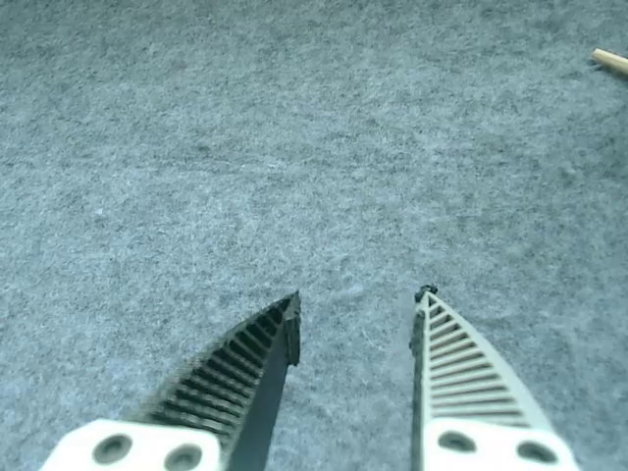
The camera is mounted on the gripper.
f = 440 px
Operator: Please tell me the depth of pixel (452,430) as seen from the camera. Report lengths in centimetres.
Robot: Close to 6.9 centimetres.
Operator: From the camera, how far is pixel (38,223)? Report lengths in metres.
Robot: It's 0.223 metres away.
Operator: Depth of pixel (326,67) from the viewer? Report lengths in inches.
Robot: Roughly 8.9 inches from the viewpoint.
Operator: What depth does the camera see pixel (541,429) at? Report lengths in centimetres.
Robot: Roughly 7.1 centimetres.
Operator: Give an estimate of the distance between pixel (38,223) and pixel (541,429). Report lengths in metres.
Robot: I get 0.234 metres.
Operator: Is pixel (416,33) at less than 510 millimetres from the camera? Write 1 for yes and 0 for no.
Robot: 1
